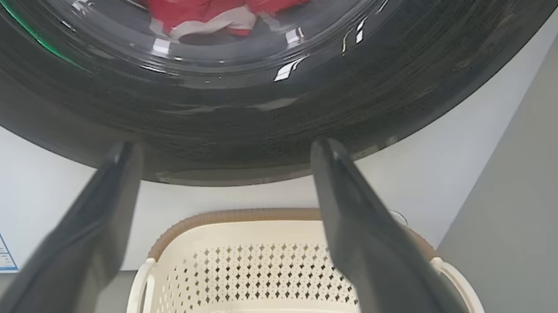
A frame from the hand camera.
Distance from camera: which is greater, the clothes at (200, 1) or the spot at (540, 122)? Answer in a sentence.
Depth comparison of the clothes at (200, 1) and the spot at (540, 122): the farther is the spot at (540, 122).
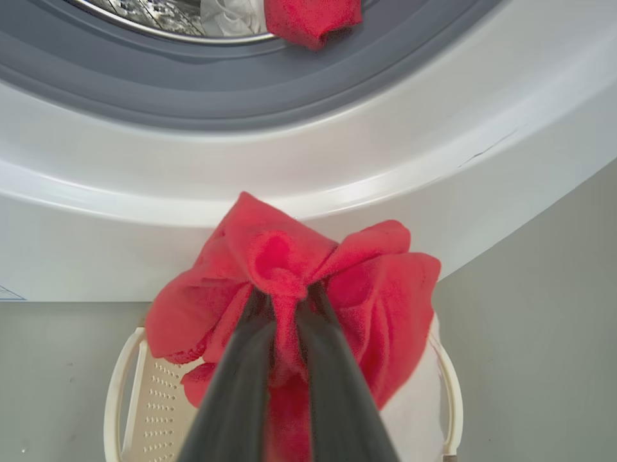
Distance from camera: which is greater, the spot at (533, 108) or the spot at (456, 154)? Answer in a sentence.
Depth comparison of the spot at (533, 108) and the spot at (456, 154): the farther is the spot at (456, 154).
